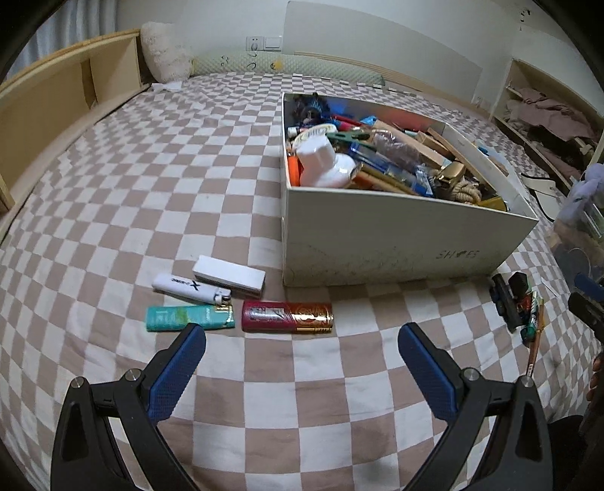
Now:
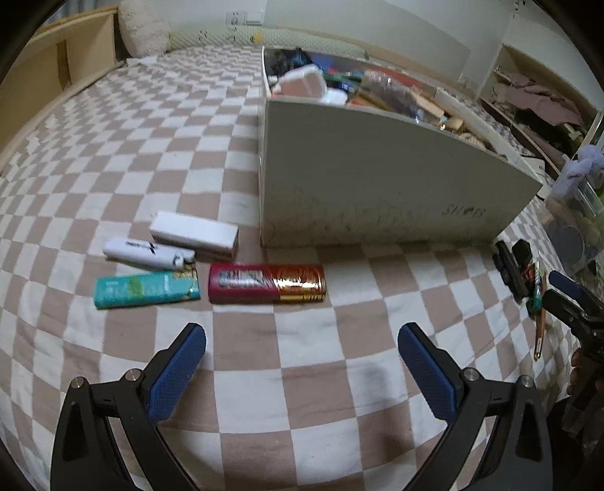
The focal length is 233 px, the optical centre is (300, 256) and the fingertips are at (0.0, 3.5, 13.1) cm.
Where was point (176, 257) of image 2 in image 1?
[216, 294]
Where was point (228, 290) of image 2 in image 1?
[257, 322]
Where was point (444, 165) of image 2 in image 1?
[436, 223]
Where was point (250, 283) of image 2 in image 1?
[274, 317]
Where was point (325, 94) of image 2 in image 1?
[335, 163]
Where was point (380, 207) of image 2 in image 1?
[379, 257]
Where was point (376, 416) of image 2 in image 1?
[366, 423]
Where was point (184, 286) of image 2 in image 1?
[222, 317]
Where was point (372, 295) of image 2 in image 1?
[370, 328]
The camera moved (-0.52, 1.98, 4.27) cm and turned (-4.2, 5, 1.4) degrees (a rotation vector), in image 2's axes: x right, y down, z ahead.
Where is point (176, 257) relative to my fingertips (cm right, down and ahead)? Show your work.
In image 1: (216, 294)
Lens distortion: too large to triangulate
Depth ≈ 13.6 cm
Right of the camera ≈ -8.0 cm
Down from the camera ≈ 0.0 cm
Offset = (right, down, depth) - fingertips = (-8.0, 0.0, 13.6) - (0.0, 3.5, 13.1) = (-8.0, -3.5, 0.5) cm
If I closed now, would that point be between the fingertips? no
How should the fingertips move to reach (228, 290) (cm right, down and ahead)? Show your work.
In image 1: (257, 322)
Lens distortion: too large to triangulate
Depth ≈ 13.4 cm
Right of the camera ≈ -4.3 cm
Down from the camera ≈ 2.1 cm
Offset = (right, down, depth) - fingertips = (-4.3, 2.1, 13.4) - (0.0, 3.5, 13.1) = (-4.3, -1.4, 0.3) cm
If I closed now, would that point be between the fingertips? maybe
